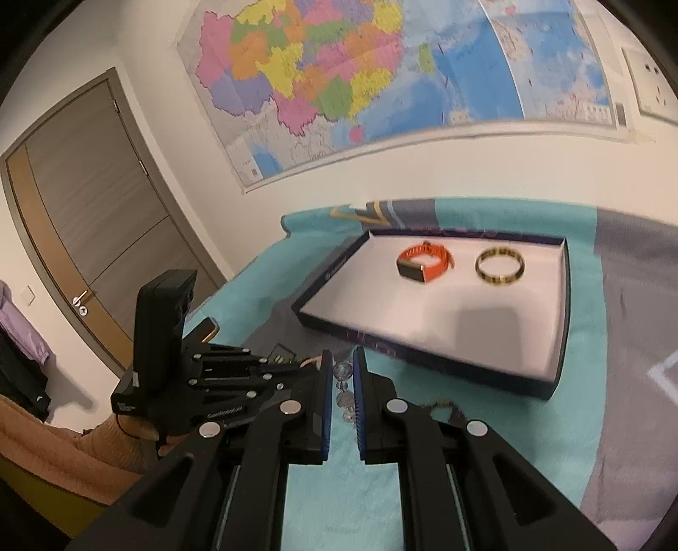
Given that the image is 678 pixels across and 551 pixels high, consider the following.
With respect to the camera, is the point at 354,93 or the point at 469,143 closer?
the point at 469,143

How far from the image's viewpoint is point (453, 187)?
348 mm

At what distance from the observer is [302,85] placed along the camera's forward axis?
14.37 inches

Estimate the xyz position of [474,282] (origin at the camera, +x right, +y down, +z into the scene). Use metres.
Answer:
(0.150, -0.012, 0.264)

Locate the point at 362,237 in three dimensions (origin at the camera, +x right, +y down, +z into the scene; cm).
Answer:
(3.5, -8.9, 40.4)

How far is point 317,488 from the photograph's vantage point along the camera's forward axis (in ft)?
0.54

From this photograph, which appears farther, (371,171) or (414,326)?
(371,171)

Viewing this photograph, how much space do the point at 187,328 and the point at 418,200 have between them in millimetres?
510

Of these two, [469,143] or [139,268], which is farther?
[139,268]

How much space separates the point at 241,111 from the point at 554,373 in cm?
75.8

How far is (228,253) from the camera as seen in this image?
1320 millimetres

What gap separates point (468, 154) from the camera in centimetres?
29.7

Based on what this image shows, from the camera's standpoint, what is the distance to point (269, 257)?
58.4cm

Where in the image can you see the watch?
(423, 263)

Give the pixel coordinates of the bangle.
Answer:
(500, 266)

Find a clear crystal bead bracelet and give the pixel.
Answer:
(344, 391)

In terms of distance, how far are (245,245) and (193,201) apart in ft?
1.56

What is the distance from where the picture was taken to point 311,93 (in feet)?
1.22

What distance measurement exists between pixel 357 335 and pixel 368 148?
32.5 centimetres

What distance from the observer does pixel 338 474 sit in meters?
0.17

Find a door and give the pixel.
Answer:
[85, 237]
